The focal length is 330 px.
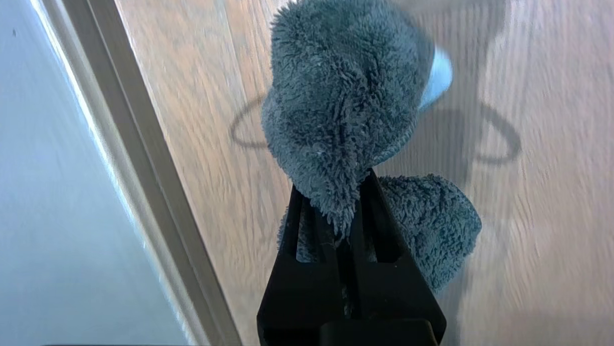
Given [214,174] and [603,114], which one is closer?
[603,114]

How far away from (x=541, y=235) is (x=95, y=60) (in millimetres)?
482

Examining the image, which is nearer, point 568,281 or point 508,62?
point 508,62

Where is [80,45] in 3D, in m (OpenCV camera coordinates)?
(-0.209, -0.117, 0.301)

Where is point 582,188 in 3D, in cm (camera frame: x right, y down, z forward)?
(26.3, 1.5, 31.0)

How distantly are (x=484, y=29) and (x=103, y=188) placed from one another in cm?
38.1

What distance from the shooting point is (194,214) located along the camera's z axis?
0.45 m

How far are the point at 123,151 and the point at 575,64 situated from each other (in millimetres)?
417

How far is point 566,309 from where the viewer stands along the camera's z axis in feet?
1.24

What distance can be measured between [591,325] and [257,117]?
1.499 ft

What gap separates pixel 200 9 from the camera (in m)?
0.31

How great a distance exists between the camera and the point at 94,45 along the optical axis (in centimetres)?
31.1

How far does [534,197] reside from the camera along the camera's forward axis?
322 millimetres

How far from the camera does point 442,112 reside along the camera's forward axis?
298 millimetres

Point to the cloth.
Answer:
(345, 94)

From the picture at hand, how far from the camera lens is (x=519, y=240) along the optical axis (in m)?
0.35

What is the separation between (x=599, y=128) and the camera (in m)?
0.28
